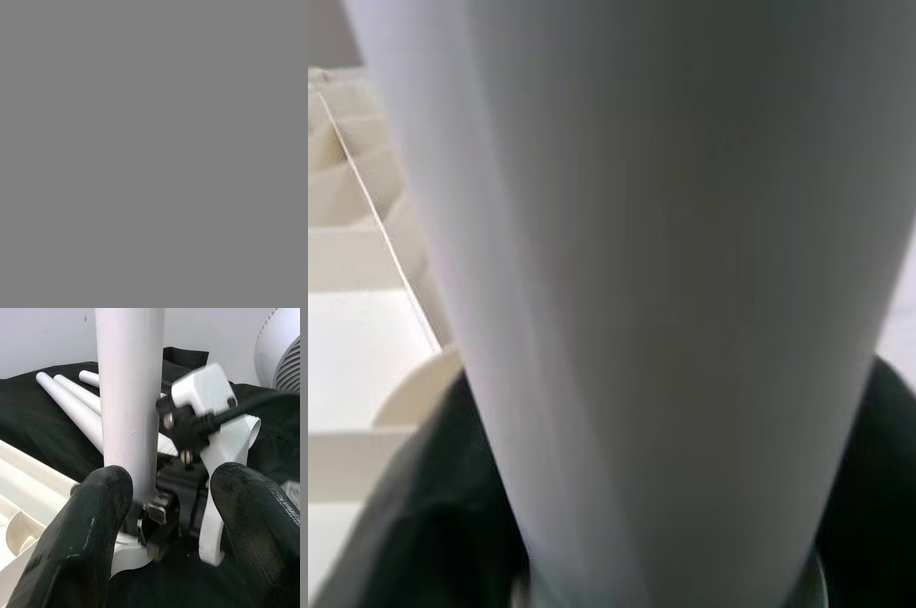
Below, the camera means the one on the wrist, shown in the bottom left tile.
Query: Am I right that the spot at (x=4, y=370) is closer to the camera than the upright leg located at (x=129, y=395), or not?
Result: No
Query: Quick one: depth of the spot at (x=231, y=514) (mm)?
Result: 84
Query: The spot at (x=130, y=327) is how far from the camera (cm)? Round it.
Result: 12
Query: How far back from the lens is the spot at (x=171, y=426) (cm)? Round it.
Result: 13
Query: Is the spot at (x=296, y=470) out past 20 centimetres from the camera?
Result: Yes
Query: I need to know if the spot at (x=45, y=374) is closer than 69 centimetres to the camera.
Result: Yes
